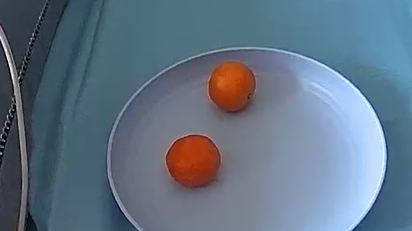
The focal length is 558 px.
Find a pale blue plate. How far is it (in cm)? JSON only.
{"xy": [311, 206], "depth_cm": 38.1}
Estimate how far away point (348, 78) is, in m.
0.462
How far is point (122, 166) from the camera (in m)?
0.402
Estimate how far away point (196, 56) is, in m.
0.487
